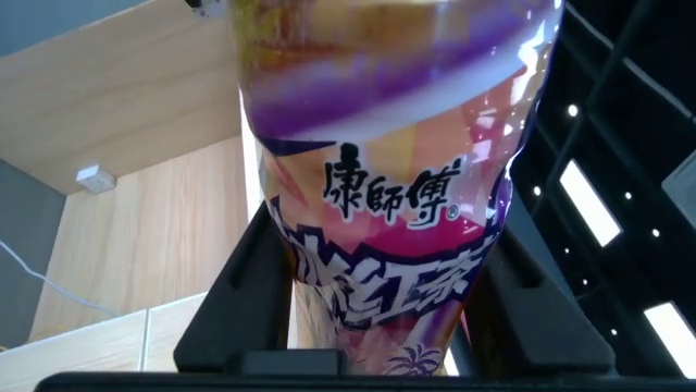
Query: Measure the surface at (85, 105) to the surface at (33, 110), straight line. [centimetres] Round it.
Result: 14
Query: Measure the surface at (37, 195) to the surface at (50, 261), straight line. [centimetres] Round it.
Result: 23
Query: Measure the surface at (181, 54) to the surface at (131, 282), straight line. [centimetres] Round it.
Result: 67
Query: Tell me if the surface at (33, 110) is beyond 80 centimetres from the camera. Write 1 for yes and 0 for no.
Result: 1
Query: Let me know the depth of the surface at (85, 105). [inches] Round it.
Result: 41
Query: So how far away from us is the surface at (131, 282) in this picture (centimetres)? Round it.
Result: 104
